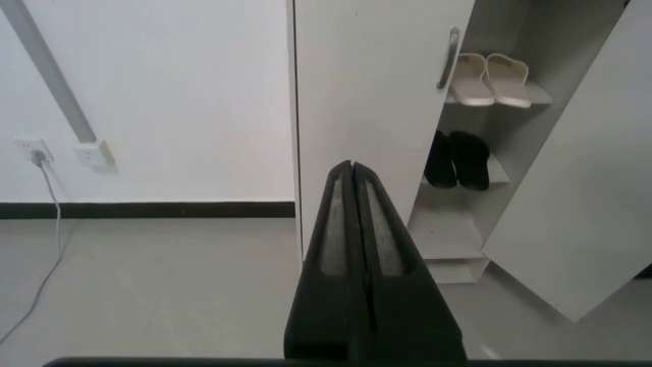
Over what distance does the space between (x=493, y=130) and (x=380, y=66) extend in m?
0.462

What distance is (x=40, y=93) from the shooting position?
2.440 feet

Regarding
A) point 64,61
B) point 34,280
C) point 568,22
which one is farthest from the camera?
point 34,280

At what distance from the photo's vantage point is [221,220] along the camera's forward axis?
1.015 meters

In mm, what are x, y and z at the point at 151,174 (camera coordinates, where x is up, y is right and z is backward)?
(37, -474, -911)

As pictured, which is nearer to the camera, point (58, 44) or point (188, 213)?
point (58, 44)

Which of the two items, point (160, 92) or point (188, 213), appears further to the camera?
point (188, 213)

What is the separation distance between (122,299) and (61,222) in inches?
14.31

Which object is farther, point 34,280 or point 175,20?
point 34,280

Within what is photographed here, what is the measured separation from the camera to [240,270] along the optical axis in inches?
35.69

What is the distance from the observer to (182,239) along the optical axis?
0.969 meters

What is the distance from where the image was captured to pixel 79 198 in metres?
0.962

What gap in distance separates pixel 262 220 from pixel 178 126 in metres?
0.363

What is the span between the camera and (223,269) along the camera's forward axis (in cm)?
90.7

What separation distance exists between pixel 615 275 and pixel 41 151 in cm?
129.3

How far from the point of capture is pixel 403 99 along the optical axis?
0.500 meters

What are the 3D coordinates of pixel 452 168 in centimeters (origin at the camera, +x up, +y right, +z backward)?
(4.3, 27.9, -72.7)

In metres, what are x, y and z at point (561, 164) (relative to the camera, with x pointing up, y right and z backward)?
(0.042, 0.419, -0.586)

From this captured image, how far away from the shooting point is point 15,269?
2.947ft

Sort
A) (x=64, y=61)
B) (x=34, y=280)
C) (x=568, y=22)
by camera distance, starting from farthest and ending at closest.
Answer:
(x=34, y=280), (x=64, y=61), (x=568, y=22)

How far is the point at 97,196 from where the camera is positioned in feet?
3.141

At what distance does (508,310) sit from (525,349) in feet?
0.317

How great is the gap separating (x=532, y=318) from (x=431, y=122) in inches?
25.77
